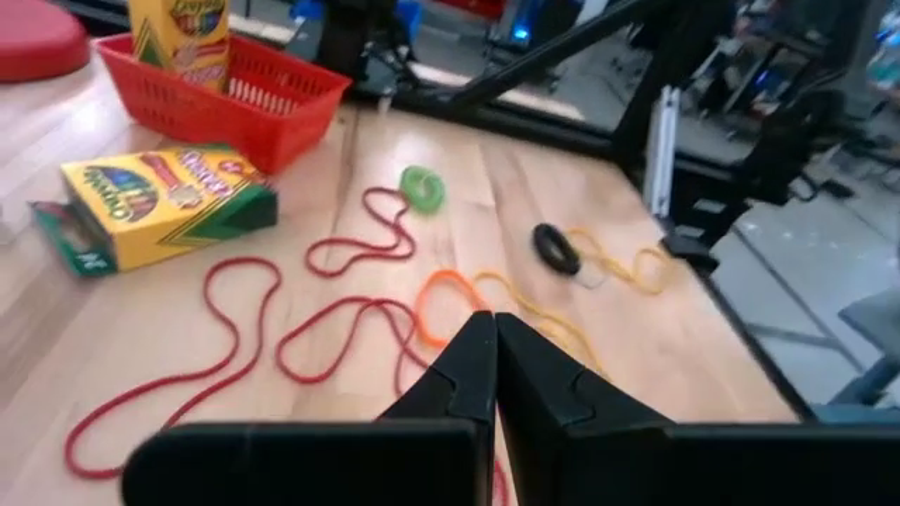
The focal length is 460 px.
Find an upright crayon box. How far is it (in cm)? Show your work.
Position in the image: (179, 34)
Endpoints: (134, 46), (228, 46)
Size in the image = 228 − 134 = 94 px
True size ≈ 7.3 cm
Distance from the camera = focal length × true size / size in the image = 460 × 7.3 / 94 = 35.7 cm
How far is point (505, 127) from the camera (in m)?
0.548
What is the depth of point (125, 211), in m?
0.248
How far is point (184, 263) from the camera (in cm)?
26.6
